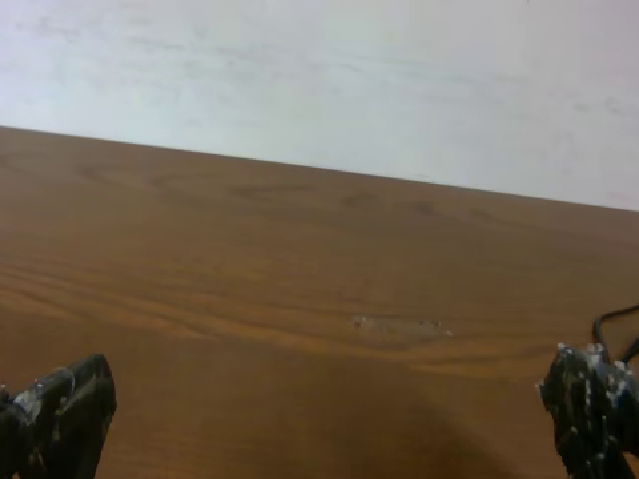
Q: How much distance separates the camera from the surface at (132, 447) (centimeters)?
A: ~24.7 centimeters
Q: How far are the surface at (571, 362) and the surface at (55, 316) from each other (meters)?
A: ~0.347 meters
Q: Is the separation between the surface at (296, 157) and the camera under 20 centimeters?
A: no
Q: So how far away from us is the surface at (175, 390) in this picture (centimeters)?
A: ~28.2 centimeters
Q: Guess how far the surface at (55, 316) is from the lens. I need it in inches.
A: ~12.8 inches
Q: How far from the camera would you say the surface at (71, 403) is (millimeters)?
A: ~79 millimeters
